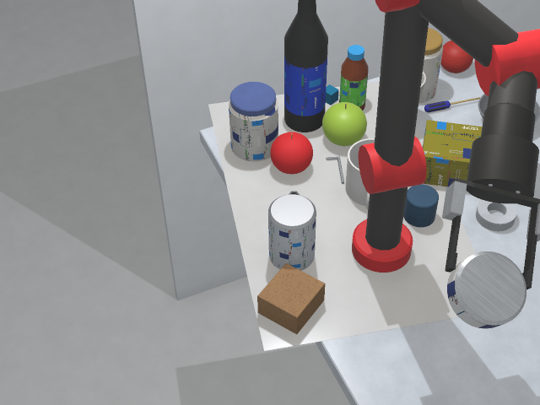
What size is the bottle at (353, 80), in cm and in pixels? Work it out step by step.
True span ~ 11.2 cm
Opposite edges: (352, 103), (356, 45)
Span in the image = sqrt((356 - 352)**2 + (103 - 45)**2) = 58 px
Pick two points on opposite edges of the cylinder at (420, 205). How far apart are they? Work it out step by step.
True span ~ 7.0 cm
Opposite edges: (417, 226), (424, 185)
Span in the image = sqrt((424 - 417)**2 + (226 - 185)**2) = 42 px
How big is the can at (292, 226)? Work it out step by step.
True span ~ 11.4 cm
Opposite edges: (292, 194), (292, 266)
Span in the image = 266 - 194 = 72 px
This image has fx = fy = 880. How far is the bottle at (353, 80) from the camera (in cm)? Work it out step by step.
Distance from the camera = focal length * true span / span in the image = 880 * 11.2 / 58 = 169.9 cm
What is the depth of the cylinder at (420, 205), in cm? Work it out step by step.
Distance from the camera = focal length * true span / span in the image = 880 * 7.0 / 42 = 146.7 cm
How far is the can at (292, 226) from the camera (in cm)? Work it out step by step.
Distance from the camera = focal length * true span / span in the image = 880 * 11.4 / 72 = 139.3 cm
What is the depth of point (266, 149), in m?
1.564
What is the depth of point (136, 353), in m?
2.412
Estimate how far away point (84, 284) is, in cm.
257.7
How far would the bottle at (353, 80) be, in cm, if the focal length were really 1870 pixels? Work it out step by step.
Distance from the camera = focal length * true span / span in the image = 1870 * 11.2 / 58 = 361.1 cm
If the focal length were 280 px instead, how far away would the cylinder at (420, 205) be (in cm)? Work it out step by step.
Distance from the camera = focal length * true span / span in the image = 280 * 7.0 / 42 = 46.7 cm
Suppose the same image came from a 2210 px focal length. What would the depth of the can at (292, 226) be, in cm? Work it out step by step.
Distance from the camera = focal length * true span / span in the image = 2210 * 11.4 / 72 = 349.9 cm
